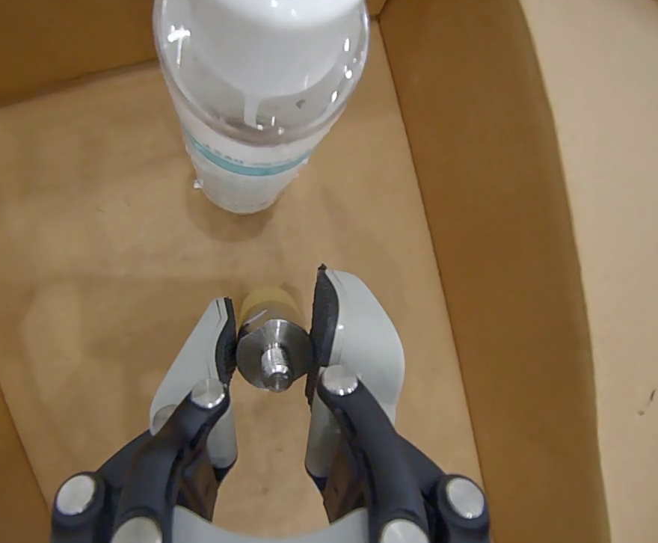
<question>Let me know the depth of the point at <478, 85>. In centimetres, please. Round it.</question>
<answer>Close to 13 centimetres.</answer>
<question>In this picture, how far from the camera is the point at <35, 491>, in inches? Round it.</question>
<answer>Looks like 5 inches.</answer>
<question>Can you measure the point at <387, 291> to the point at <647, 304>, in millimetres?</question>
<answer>Straight line: 108 millimetres.</answer>
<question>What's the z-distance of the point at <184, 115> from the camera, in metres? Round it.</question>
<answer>Maybe 0.07 metres.</answer>
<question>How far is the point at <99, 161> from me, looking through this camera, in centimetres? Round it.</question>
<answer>Close to 14 centimetres.</answer>
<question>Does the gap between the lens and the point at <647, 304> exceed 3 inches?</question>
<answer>yes</answer>
